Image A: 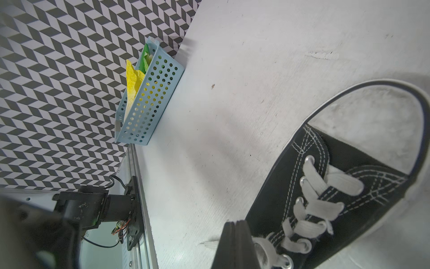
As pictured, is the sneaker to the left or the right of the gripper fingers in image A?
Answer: Right
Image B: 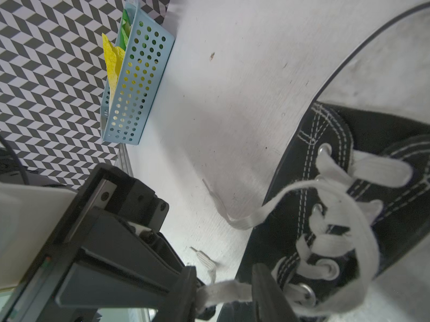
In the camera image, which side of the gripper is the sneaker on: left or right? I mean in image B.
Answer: Right
